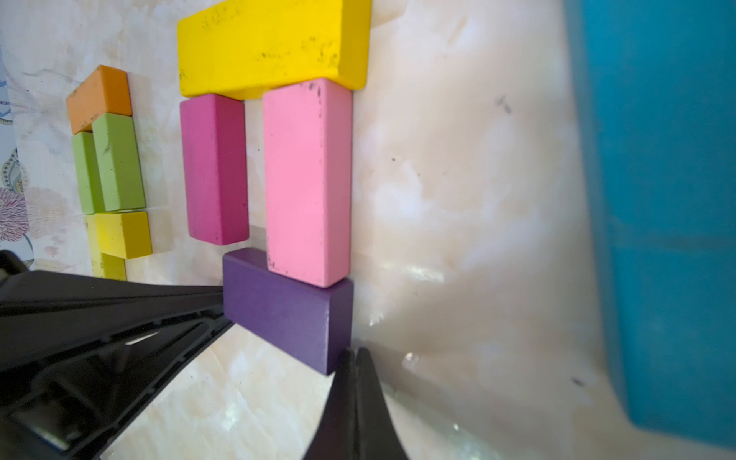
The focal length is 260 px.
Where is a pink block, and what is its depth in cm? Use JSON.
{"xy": [308, 110], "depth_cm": 8.0}
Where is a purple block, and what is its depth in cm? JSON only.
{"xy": [300, 315], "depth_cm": 8.9}
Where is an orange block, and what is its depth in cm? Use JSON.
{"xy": [101, 96], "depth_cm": 17.2}
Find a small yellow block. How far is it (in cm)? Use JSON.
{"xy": [124, 234], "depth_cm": 17.6}
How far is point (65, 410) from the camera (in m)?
0.09
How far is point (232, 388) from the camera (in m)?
0.15
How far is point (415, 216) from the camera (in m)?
0.08
